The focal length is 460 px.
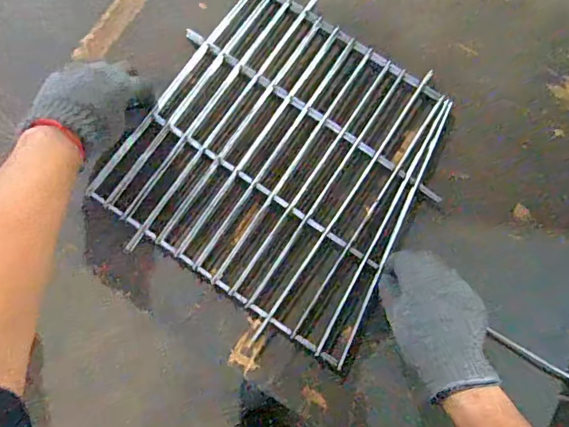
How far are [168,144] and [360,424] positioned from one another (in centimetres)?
38.0

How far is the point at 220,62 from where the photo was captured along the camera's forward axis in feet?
1.87

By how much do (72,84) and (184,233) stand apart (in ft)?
0.65

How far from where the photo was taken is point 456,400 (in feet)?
1.37

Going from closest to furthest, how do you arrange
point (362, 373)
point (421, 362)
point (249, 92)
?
point (421, 362) → point (362, 373) → point (249, 92)

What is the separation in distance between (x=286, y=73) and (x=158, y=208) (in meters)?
0.23

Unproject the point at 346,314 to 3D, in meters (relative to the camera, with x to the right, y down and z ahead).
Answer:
(0.070, 0.114, 0.525)

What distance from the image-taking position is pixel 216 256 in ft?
1.73

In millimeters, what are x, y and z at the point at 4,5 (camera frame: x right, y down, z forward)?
(-347, -258, 548)

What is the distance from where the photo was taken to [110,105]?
1.544ft

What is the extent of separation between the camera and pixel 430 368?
447 millimetres

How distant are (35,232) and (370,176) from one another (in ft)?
1.22

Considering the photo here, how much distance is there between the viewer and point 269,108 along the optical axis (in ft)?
1.86

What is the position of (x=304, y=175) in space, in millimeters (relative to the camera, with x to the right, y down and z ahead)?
(24, -46, 550)

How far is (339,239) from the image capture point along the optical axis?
0.54 meters

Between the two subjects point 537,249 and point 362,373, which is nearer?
point 362,373

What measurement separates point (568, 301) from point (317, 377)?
311 millimetres

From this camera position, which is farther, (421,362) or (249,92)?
(249,92)

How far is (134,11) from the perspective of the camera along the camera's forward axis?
23.01 inches

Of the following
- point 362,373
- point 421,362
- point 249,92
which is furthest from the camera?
point 249,92

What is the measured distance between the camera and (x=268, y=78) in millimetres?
571

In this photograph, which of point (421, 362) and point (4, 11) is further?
point (4, 11)

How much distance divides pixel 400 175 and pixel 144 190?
30.8cm
